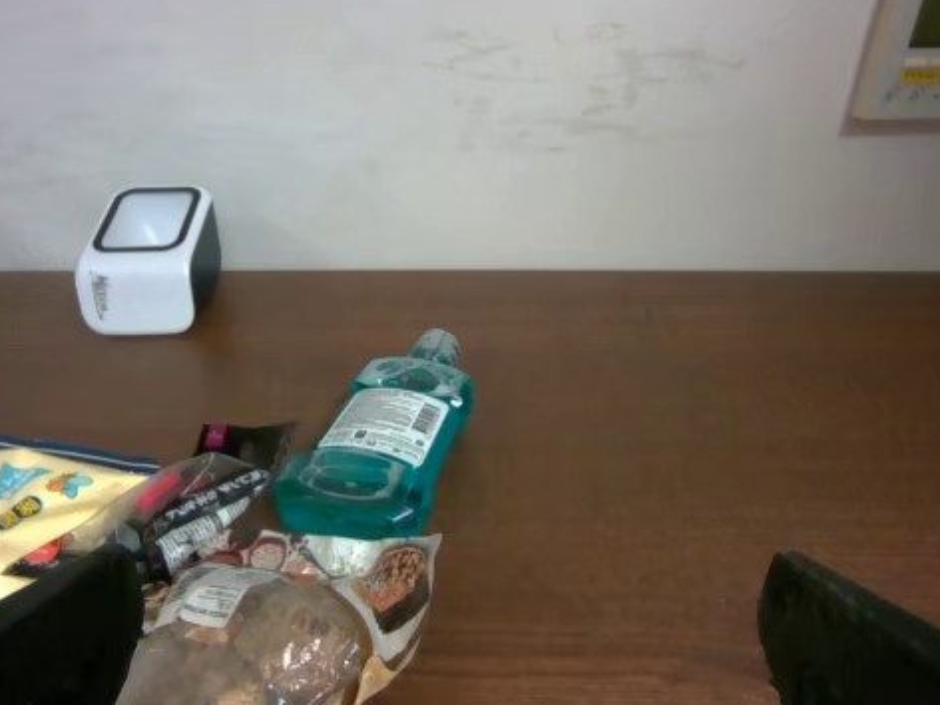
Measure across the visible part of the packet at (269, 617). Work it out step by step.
Physical span ~ 10.3 cm
Edges: (158, 617), (423, 617)
Apparent span = 423 - 158 = 265 px
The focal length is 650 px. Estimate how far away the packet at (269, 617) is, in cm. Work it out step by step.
Depth = focal length * physical span / apparent span = 650 * 10.3 / 265 = 25.3 cm
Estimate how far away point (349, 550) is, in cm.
28.8
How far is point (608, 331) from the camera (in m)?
0.521
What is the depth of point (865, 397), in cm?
43.8
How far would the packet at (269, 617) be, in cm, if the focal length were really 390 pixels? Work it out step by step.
Depth = focal length * physical span / apparent span = 390 * 10.3 / 265 = 15.2 cm
